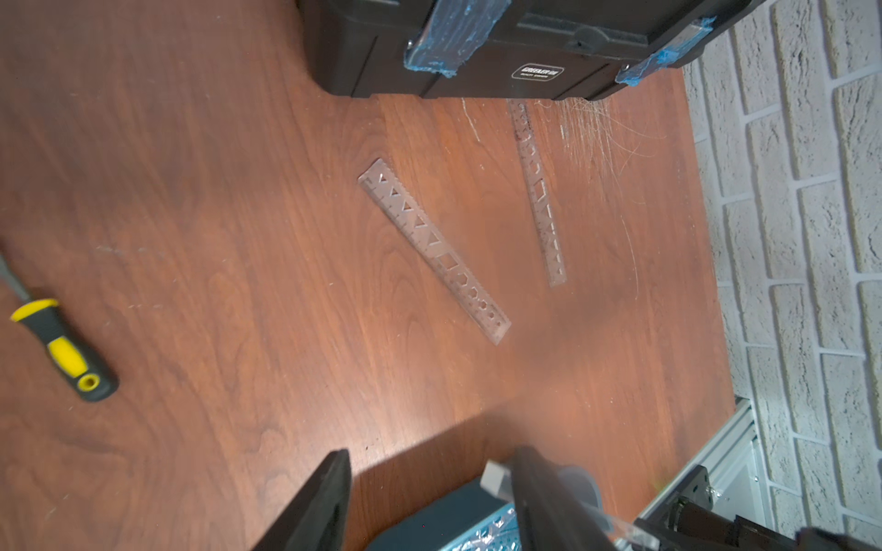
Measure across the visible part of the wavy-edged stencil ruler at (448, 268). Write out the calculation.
Real size: about 20.9 cm
Opposite edges: (369, 168), (502, 336)
Size in pixels = sqrt((502 - 369)^2 + (336 - 168)^2) = 214 px
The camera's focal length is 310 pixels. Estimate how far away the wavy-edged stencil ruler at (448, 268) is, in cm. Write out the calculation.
Distance from the camera = focal length * real size / size in pixels = 310 * 20.9 / 214 = 30.3 cm
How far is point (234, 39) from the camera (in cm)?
23.4
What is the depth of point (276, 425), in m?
0.23
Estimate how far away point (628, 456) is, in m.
0.43
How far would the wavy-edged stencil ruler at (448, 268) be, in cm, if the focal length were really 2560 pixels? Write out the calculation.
Distance from the camera = focal length * real size / size in pixels = 2560 * 20.9 / 214 = 250.0 cm
